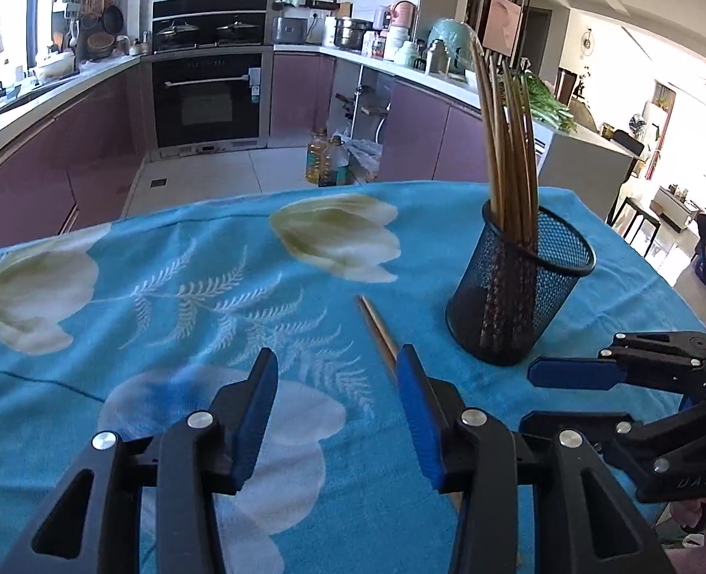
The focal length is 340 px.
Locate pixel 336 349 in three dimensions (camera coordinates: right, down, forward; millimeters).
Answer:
(-11, 42, 224)

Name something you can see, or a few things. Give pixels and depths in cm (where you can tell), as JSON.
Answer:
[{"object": "oven", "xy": [207, 97], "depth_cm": 181.5}, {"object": "black mesh cup", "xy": [524, 294]}, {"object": "blue flowered cloth", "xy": [169, 310], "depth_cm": 21.5}]

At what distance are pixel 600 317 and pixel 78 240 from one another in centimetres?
52.4

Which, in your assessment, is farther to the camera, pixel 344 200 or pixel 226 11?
pixel 226 11

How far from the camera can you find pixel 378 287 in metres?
0.274

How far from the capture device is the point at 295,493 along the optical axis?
0.149 metres

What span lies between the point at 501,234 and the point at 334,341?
0.129 m

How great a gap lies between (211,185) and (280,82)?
2.890 feet

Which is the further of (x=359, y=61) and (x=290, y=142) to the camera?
(x=290, y=142)

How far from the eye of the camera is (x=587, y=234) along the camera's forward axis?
42.7 centimetres

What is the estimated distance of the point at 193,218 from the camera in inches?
10.98

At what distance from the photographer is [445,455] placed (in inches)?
2.79

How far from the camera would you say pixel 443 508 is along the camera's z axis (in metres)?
0.151

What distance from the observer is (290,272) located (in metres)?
0.269

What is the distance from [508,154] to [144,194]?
6.453 ft

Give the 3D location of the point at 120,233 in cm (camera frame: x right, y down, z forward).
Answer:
(-20.9, -4.6, 24.9)

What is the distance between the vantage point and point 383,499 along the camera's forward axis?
153 millimetres

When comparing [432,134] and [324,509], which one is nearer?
[324,509]
